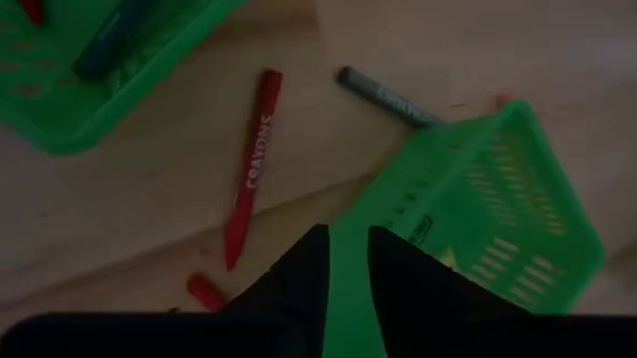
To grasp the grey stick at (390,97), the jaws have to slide right.
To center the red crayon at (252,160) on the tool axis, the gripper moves 39 millimetres left and 10 millimetres up.
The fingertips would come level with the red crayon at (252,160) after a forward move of 55 millimetres.
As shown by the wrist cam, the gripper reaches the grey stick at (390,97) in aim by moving up.
